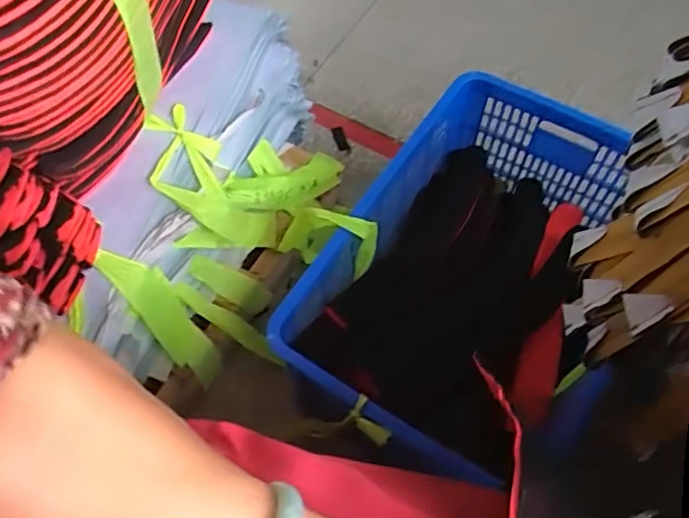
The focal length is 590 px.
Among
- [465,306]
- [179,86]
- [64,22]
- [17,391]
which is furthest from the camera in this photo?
[179,86]

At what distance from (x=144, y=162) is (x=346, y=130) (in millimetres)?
518

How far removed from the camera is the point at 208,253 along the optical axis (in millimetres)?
1062

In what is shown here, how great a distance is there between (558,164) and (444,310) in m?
0.340

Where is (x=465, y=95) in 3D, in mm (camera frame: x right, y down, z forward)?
(217, -294, 1061)

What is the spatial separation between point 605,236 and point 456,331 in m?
0.522

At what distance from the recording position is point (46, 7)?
0.732 meters

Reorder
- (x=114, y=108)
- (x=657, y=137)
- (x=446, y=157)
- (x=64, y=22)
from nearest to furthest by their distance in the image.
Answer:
1. (x=657, y=137)
2. (x=64, y=22)
3. (x=114, y=108)
4. (x=446, y=157)

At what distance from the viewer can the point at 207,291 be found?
3.424 ft

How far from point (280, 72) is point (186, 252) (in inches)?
18.67

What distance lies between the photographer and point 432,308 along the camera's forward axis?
1.070 m

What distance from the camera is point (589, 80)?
5.124ft

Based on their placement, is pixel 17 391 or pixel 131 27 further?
pixel 131 27

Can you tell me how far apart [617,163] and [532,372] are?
0.382 m

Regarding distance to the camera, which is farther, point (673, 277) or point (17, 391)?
point (673, 277)

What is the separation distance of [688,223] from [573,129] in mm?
607

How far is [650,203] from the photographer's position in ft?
1.677

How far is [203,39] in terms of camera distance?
1.111 m

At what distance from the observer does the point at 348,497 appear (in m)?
0.353

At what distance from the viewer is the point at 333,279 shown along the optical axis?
2.950ft

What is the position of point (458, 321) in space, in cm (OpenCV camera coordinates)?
(20.3, 11.1, 105.4)

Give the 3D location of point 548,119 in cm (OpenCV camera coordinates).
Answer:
(35.7, -24.5, 103.7)
